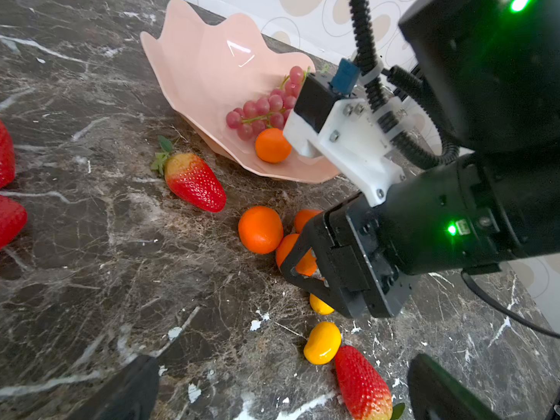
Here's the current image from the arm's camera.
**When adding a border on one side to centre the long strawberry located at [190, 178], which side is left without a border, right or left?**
right

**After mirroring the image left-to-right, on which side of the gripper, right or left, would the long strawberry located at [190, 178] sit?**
right

